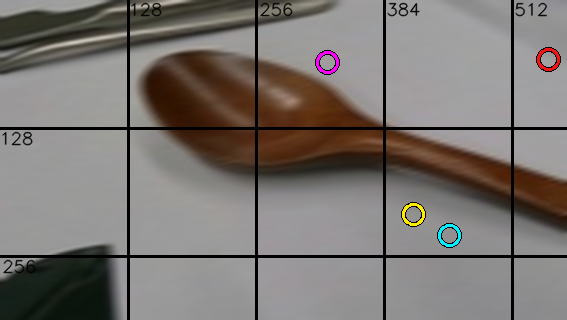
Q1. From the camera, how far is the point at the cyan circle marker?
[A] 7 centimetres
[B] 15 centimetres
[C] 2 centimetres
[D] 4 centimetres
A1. B

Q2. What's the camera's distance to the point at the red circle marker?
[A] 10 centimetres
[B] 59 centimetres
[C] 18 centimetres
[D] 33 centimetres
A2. C

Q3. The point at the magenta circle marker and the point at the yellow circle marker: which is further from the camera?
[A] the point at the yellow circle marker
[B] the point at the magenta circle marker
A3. B

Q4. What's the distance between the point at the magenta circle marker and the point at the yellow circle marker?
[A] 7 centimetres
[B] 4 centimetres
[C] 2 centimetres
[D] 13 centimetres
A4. A

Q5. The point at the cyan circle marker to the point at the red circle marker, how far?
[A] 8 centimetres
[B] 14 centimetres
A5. A

